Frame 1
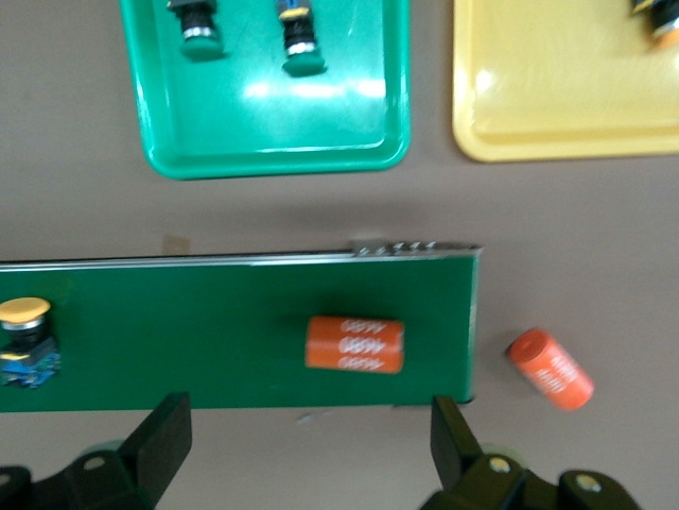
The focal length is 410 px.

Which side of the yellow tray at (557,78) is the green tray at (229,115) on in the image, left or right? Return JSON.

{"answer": "left"}

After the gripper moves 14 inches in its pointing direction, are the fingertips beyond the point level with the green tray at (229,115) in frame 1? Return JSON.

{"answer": true}

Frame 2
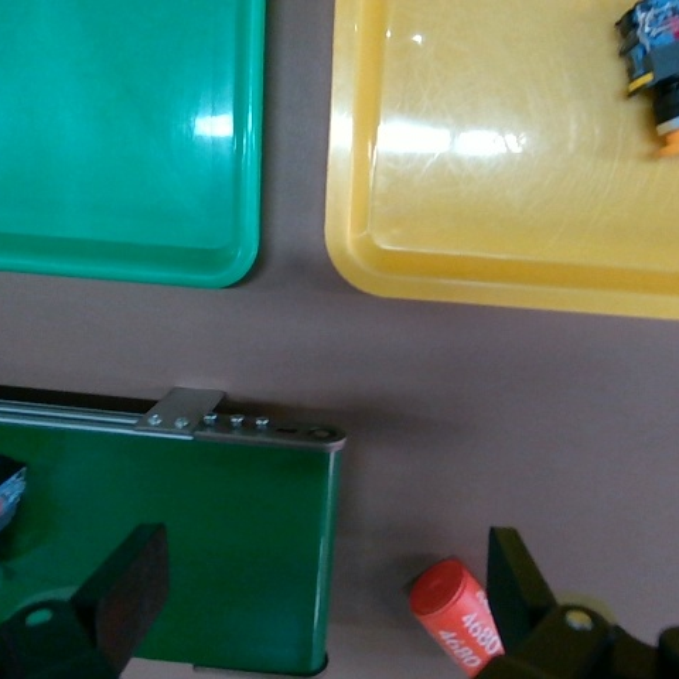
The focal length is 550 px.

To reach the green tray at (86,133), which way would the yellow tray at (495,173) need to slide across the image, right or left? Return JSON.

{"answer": "left"}

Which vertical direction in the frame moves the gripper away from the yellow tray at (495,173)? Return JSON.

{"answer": "down"}

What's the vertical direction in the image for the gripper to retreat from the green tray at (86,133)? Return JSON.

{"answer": "down"}

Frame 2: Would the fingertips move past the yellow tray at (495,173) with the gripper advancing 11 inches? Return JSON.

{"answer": true}

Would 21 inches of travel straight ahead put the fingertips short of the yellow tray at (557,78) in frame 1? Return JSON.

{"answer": false}

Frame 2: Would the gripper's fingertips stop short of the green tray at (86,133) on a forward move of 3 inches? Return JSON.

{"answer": true}

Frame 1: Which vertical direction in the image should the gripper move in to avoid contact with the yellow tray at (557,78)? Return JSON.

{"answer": "down"}

